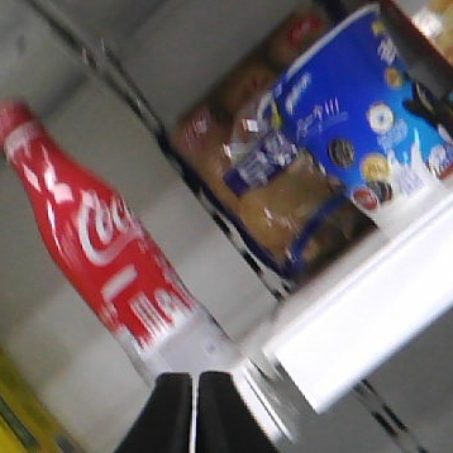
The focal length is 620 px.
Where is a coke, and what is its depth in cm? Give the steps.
Position in the image: (101, 268)
Opposite edges: (61, 271), (135, 216)
Span in pixels = sqrt((135 - 61)^2 + (271 - 216)^2) = 92 px
Real span: about 5.2 cm
Depth = focal length * real span / span in pixels = 620 * 5.2 / 92 = 35.0 cm
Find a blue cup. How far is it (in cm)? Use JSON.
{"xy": [361, 104], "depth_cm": 35.7}
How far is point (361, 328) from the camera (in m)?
0.231
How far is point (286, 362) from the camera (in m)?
0.231
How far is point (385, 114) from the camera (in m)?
0.355
